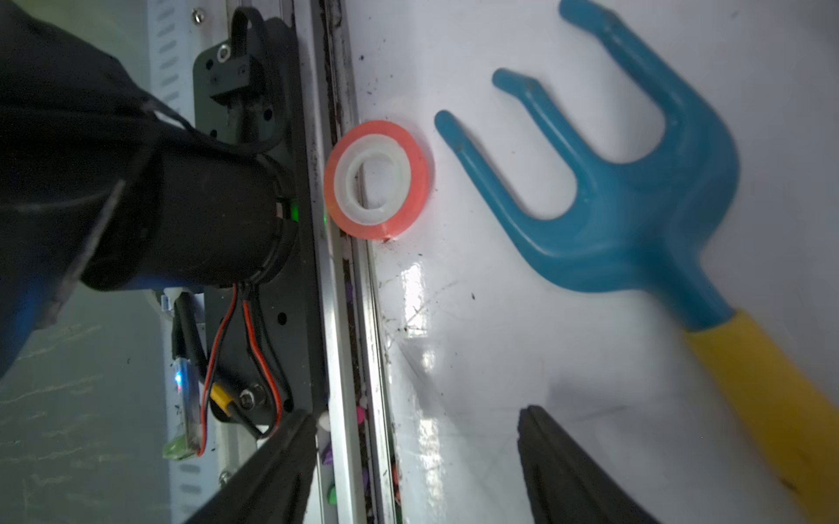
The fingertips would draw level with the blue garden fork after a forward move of 27 millimetres.
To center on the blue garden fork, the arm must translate right.
